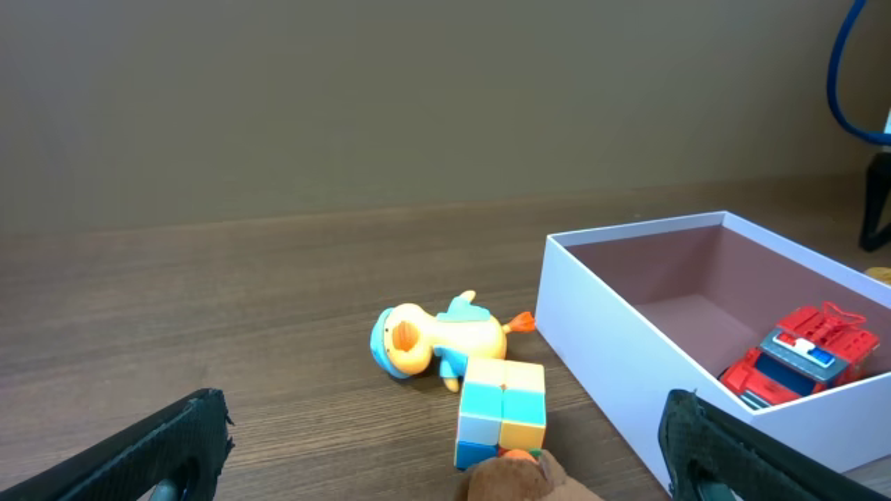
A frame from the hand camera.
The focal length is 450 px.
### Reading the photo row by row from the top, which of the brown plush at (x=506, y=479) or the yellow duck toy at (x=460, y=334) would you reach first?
the yellow duck toy

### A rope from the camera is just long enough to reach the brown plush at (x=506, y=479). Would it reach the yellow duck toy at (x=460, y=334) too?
no

